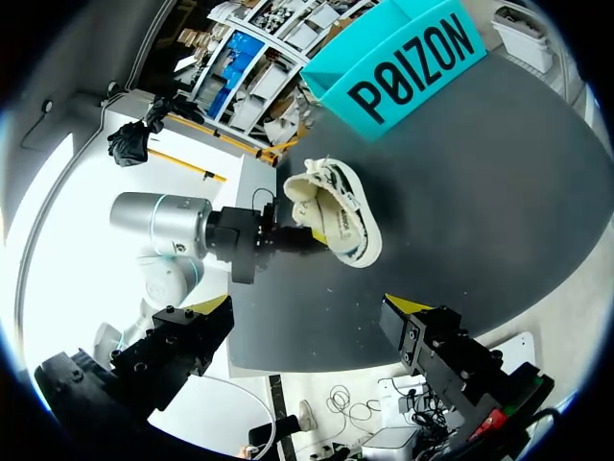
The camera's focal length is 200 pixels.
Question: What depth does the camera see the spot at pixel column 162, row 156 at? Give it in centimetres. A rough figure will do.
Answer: about 122 centimetres

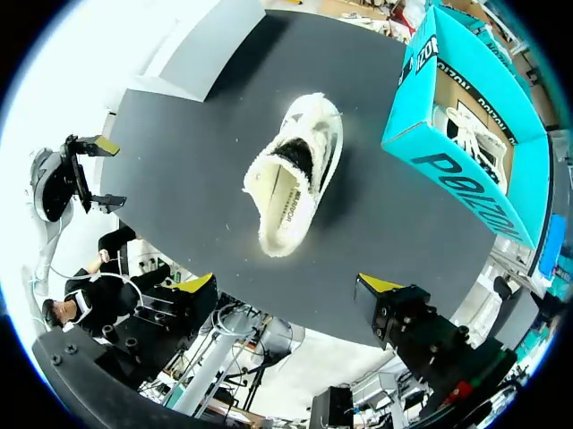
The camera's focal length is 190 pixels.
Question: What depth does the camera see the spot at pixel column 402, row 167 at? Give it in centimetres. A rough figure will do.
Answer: about 28 centimetres

